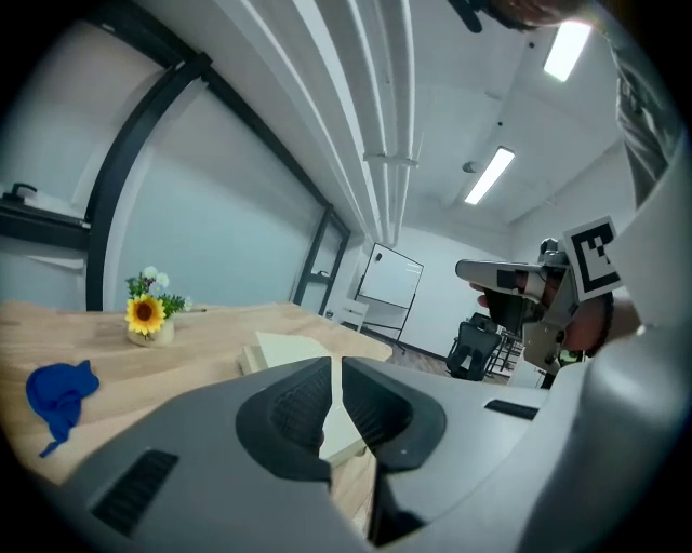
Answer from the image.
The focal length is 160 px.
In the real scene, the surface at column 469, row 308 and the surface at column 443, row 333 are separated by 0.75 meters, point to point.
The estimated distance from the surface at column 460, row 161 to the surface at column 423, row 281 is 2.22 meters.
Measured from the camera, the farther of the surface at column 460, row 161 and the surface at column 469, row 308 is the surface at column 469, row 308.
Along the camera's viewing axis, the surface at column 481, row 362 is 1.36 meters out.
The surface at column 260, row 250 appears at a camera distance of 1.15 meters.
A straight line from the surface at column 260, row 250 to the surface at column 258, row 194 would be 0.40 meters long.
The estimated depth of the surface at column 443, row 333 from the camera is 2.92 meters.
